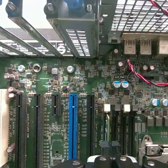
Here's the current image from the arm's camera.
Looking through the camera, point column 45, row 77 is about 19.8 cm away.
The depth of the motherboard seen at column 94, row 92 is 19.2 cm.
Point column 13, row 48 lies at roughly 16.5 cm from the camera.
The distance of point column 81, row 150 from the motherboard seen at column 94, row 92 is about 7.0 cm.
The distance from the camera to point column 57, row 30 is 10.3 cm.
